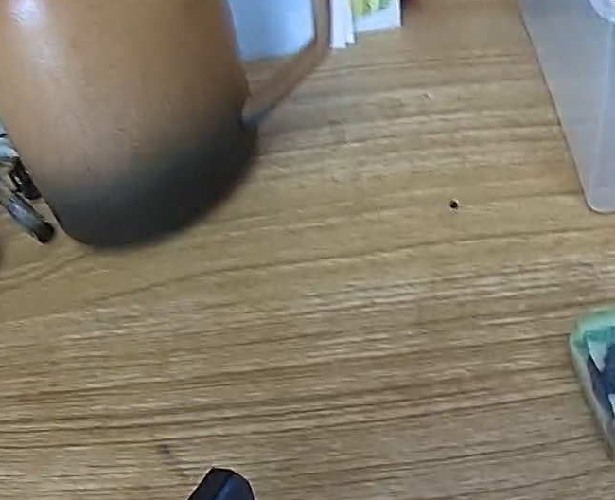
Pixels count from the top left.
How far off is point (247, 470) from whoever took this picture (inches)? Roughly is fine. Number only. 5
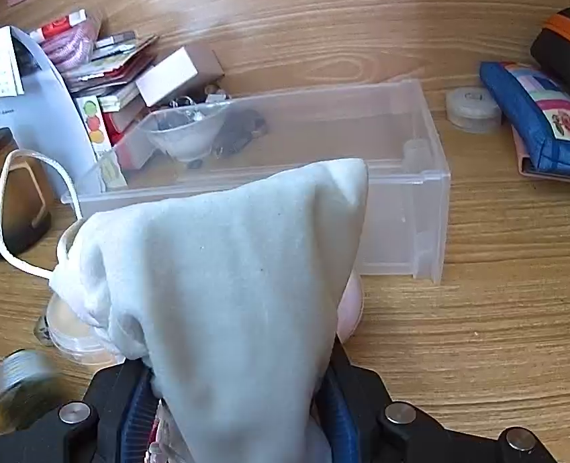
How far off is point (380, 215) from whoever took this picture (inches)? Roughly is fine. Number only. 9
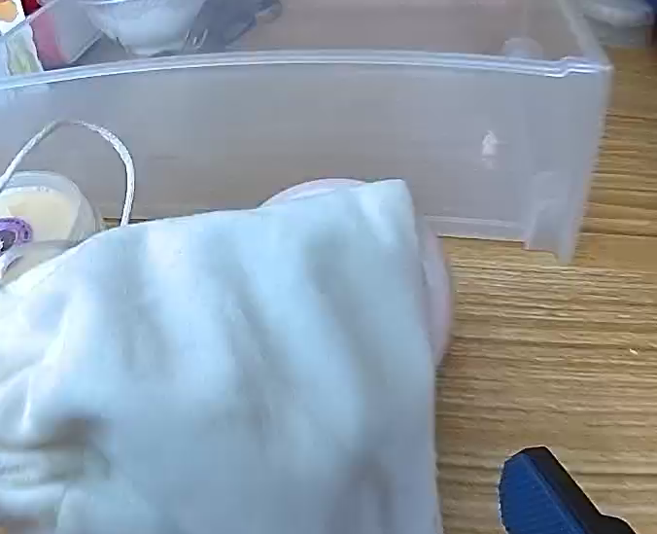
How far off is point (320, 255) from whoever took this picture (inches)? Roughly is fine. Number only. 4
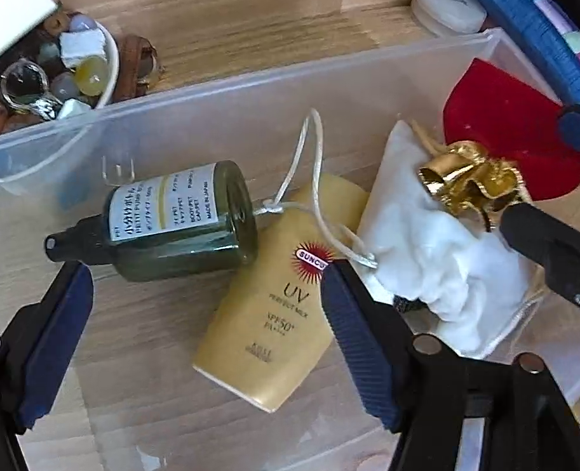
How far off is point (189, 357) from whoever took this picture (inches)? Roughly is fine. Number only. 6
